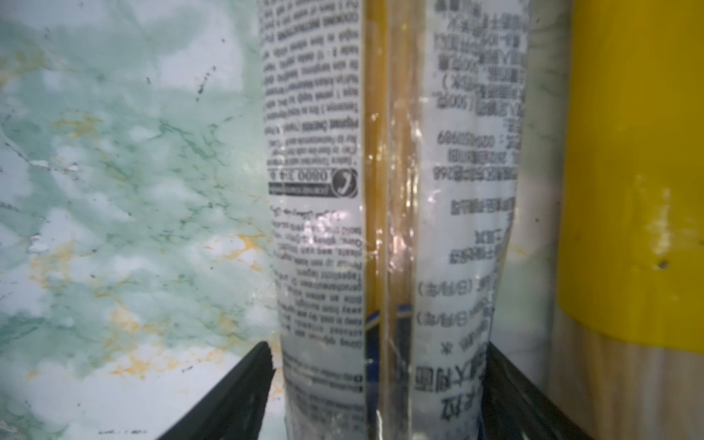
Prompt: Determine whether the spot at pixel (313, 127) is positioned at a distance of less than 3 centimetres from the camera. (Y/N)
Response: N.

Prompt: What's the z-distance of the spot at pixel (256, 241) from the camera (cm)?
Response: 10.3 centimetres.

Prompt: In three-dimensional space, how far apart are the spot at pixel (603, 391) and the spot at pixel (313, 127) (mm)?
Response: 109 millimetres.

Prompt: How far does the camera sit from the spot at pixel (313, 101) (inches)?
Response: 2.4 inches.

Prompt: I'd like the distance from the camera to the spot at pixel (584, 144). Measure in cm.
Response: 7.3 centimetres.

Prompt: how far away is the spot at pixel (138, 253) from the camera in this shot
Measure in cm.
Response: 11.0 centimetres.

